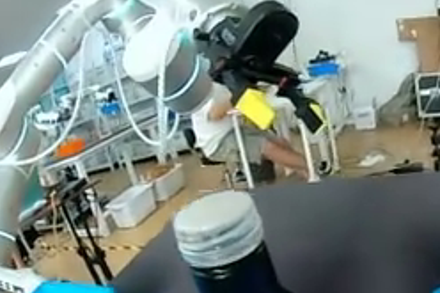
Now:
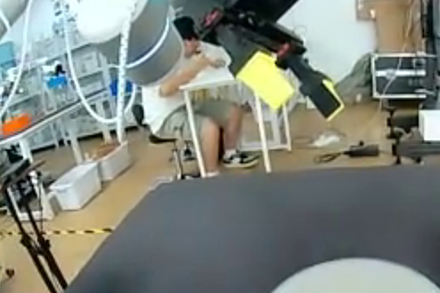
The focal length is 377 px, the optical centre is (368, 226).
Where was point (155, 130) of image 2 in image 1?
[208, 153]
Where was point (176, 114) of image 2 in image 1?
[229, 137]
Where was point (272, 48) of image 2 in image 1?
[274, 82]
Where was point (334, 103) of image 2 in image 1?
[320, 123]
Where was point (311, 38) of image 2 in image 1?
[356, 60]
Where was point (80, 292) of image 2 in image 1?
[129, 277]
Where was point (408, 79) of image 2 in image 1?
out of view
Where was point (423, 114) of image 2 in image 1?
out of view
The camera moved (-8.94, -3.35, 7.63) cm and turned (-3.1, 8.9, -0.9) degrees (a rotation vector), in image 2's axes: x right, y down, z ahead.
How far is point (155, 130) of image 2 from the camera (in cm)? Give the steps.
In image 1: (208, 153)
Lens distortion: too large to triangulate
Depth ≈ 206.2 cm
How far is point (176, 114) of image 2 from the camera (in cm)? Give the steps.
In image 1: (229, 137)
Lens distortion: too large to triangulate
Depth ≈ 203.4 cm
